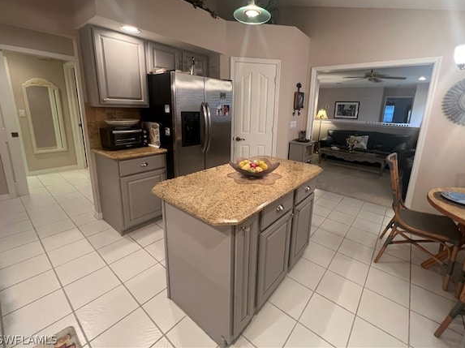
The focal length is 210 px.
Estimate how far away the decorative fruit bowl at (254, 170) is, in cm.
162.4
